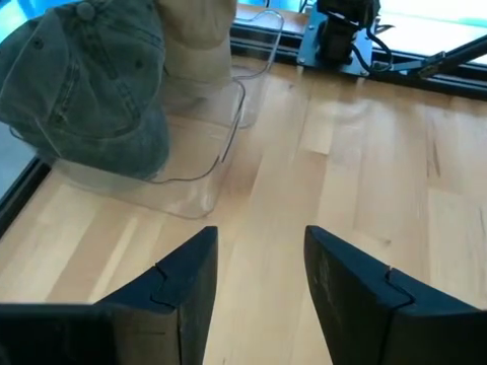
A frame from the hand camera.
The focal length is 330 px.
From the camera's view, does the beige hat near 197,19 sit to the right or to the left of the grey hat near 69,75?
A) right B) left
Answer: A)
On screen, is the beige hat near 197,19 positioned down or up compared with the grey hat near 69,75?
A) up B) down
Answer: A)
